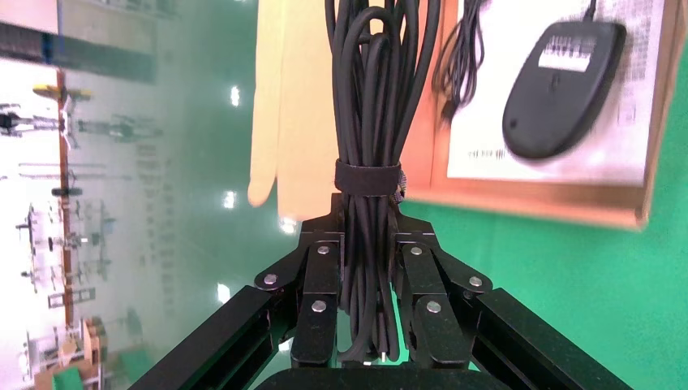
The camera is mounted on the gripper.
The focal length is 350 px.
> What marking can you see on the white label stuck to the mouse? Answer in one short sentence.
The label has a barcode of dark stripes on it.
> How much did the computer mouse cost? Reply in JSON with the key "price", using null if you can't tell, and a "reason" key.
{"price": null, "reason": "The photo doesn't show what the mouse cost."}
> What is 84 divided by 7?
It's 12.
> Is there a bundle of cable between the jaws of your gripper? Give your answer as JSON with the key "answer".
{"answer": "yes"}
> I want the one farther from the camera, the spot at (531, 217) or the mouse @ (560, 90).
the spot at (531, 217)
